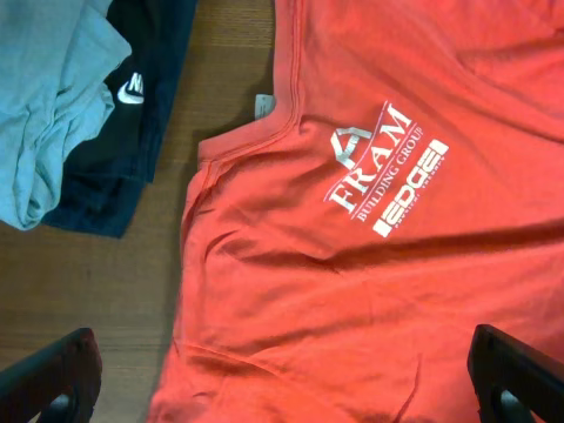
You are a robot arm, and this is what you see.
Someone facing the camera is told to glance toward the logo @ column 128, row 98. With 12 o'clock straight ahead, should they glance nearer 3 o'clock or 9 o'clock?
3 o'clock

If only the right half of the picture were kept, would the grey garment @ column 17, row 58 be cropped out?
yes

